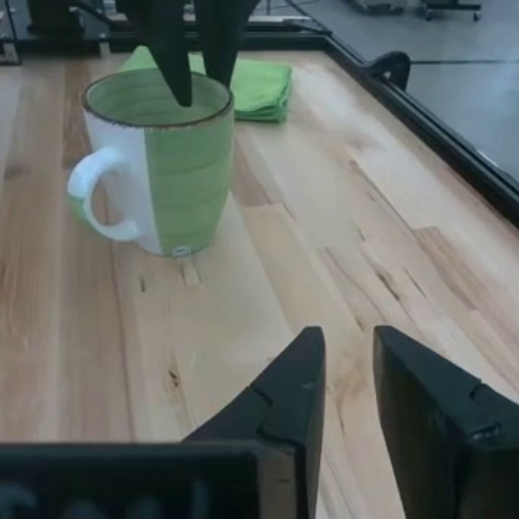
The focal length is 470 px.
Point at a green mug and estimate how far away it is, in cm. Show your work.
Position in the image: (159, 163)
Endpoints: (95, 150), (230, 173)
Apparent size = √((230 − 95)² + (173 − 150)²) = 137 px
Physical size ≈ 8.4 cm
Depth = focal length × physical size / apparent size = 470 × 8.4 / 137 = 28.8 cm
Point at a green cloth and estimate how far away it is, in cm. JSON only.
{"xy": [261, 81], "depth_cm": 55.4}
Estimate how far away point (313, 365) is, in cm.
8.3
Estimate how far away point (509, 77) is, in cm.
335.6
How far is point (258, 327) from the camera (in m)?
0.290
